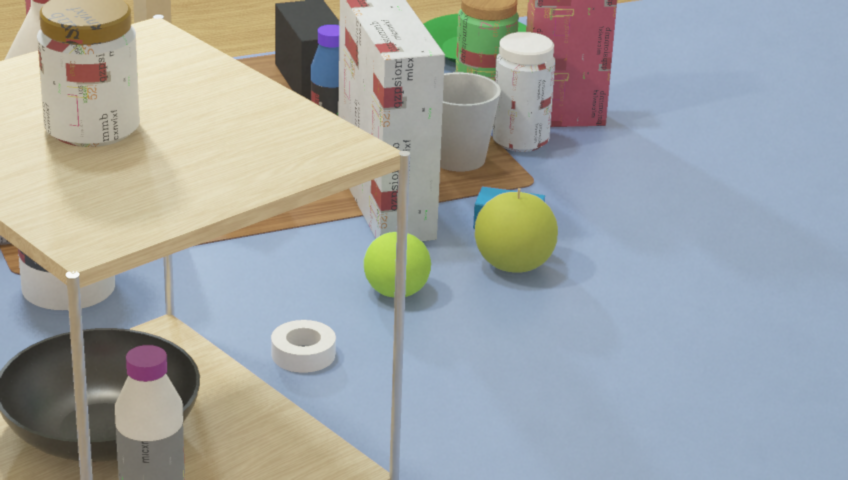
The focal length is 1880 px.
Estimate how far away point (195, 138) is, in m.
1.396
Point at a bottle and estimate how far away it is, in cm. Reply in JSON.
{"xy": [149, 420], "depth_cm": 140.7}
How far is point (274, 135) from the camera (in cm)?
140.5
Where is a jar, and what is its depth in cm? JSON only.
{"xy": [524, 91], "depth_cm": 202.8}
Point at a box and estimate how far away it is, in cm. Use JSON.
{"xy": [394, 106], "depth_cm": 180.5}
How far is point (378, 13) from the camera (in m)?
1.873
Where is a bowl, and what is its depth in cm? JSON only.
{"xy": [51, 394], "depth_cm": 159.7}
